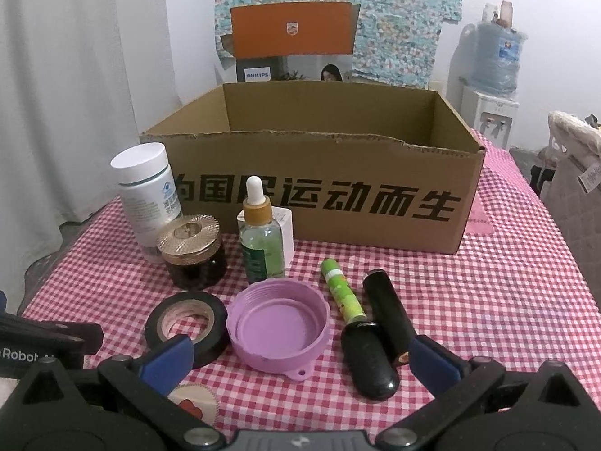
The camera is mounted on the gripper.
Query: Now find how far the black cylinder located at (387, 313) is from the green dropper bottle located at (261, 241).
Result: 11 cm
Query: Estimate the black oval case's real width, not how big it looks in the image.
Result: 3 cm
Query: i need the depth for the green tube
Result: 26 cm
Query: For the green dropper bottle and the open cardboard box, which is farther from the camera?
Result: The open cardboard box
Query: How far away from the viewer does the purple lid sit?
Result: 25 cm
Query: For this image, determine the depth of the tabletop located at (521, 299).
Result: 26 cm
